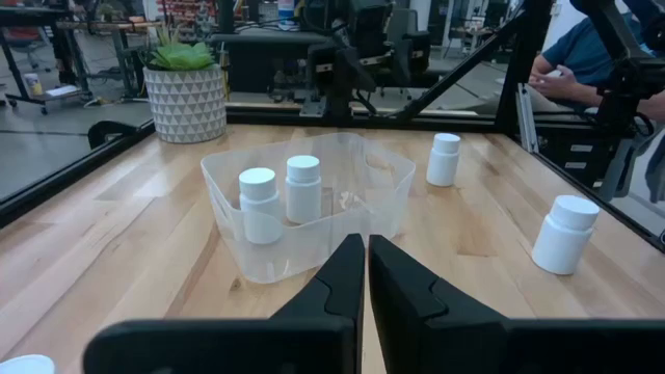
So in this frame, is the white cap at pixel (257,178) off to the right or the left of the gripper?
A) left
B) right
A)

In this photo, is the gripper on the right or the left side of the bottle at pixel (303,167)?
A) left
B) right
B)

